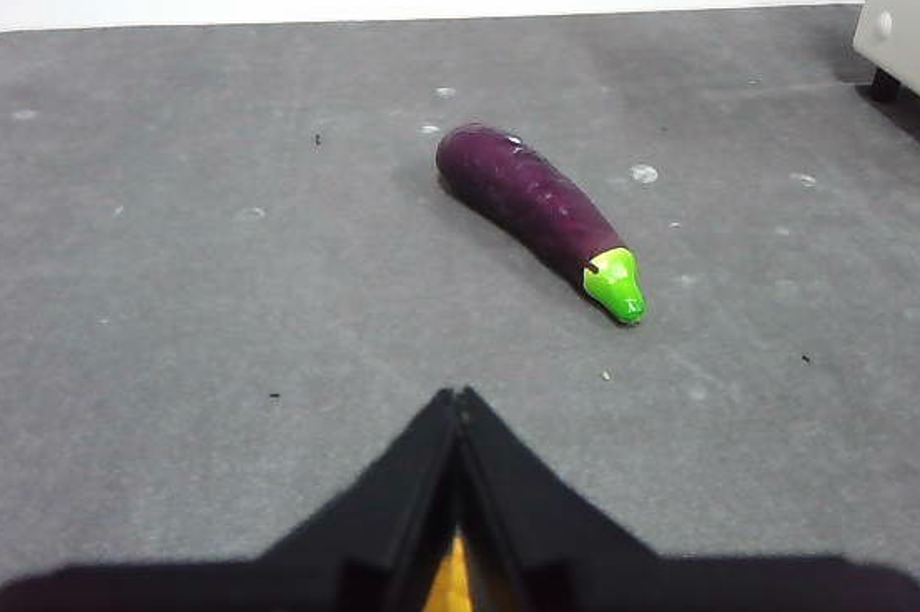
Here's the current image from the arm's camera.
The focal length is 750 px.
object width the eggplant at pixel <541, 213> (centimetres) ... 4.0
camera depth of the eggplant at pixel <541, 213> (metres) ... 0.365
